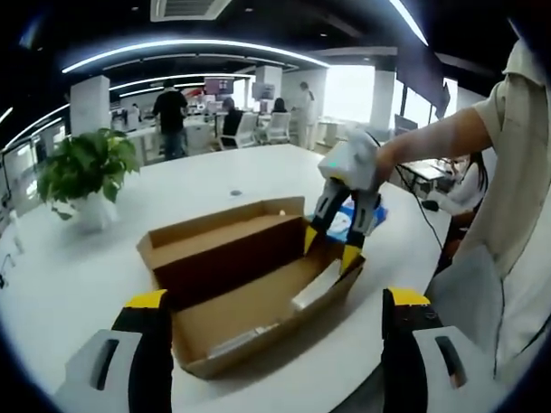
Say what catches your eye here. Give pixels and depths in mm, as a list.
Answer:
- white desk (207, 187): 663 mm

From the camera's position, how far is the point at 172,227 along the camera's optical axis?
37.3 centimetres

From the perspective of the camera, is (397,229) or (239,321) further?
(397,229)

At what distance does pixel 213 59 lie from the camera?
167.89 inches

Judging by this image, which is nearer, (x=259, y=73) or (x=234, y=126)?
(x=234, y=126)

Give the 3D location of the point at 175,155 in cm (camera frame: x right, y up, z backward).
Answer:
(-149.5, 76.2, -252.9)

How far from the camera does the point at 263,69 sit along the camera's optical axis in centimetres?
508.1

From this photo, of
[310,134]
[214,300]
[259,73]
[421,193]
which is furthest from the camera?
[259,73]

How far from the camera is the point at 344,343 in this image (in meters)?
0.22

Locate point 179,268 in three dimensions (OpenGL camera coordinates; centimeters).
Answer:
(-14.4, -9.3, -25.0)

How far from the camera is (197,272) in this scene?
0.890 ft

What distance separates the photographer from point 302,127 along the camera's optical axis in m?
3.63

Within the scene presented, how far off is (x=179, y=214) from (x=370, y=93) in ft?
17.60

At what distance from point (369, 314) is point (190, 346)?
0.967ft

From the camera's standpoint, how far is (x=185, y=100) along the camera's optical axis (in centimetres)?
222.5

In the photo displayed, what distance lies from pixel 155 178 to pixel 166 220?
0.38 metres

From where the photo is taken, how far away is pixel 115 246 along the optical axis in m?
0.35

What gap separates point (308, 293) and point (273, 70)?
271.01 inches
